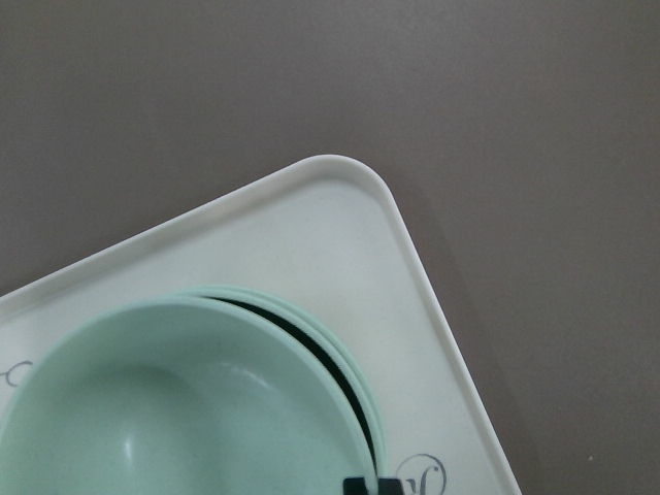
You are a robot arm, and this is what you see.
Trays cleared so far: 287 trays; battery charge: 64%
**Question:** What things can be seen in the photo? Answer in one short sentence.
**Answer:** There are stacked bowls on a tray, which rests on a plain surface.

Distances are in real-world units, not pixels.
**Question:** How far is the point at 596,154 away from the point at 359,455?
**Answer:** Estimated: 18.1 centimeters.

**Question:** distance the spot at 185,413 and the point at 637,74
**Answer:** I'd say 26.8 centimeters.

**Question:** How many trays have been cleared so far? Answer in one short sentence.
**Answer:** So far, 287 trays have been cleared.

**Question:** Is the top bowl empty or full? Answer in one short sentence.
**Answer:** The part of the top bowl in view looks empty.

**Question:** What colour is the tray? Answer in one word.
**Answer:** White

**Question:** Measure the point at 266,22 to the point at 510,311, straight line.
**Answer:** Somewhere around 19.6 centimeters.

